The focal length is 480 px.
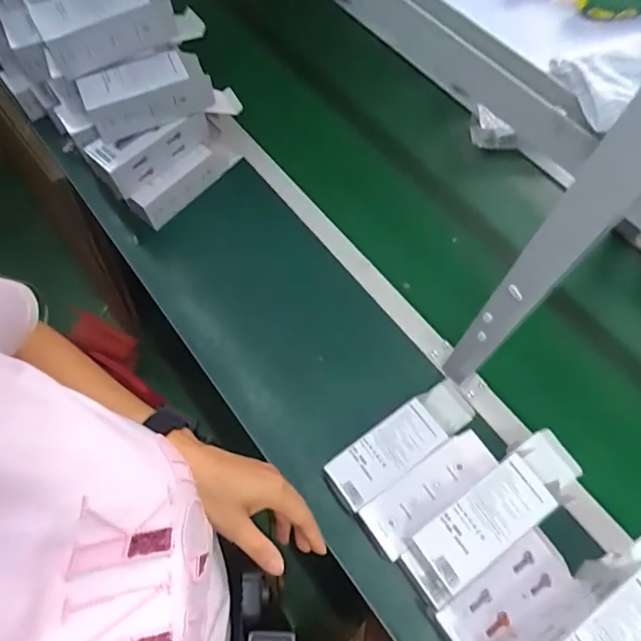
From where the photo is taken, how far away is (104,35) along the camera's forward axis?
2.262ft

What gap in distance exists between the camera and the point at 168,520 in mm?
270

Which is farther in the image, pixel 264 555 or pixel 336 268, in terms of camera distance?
pixel 336 268

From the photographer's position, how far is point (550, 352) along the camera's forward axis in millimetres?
714

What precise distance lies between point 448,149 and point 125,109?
63.2 cm

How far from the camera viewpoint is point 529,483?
56.4 centimetres

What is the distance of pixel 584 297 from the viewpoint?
3.238 feet

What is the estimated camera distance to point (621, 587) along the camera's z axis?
0.461 metres

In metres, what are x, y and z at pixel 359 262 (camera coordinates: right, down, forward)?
(0.071, -0.105, 0.874)

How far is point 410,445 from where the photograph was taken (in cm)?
65.4

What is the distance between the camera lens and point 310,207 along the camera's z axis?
0.914 meters

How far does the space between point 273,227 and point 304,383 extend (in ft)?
1.022

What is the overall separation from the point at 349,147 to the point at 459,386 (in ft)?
2.181

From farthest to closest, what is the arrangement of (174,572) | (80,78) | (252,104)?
(252,104)
(80,78)
(174,572)

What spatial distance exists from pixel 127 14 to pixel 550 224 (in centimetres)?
64.0

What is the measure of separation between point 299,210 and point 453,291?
41.2 centimetres

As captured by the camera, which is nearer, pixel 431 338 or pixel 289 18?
pixel 431 338

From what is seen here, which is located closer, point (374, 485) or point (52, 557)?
point (52, 557)

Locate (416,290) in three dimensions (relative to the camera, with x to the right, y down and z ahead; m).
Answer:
(0.236, -0.073, 1.179)

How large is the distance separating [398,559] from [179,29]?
2.682ft

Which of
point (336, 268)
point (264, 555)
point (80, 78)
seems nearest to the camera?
point (264, 555)

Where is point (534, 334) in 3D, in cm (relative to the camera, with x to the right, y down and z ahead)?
(31.9, 2.1, 71.9)

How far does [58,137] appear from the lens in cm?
92.5
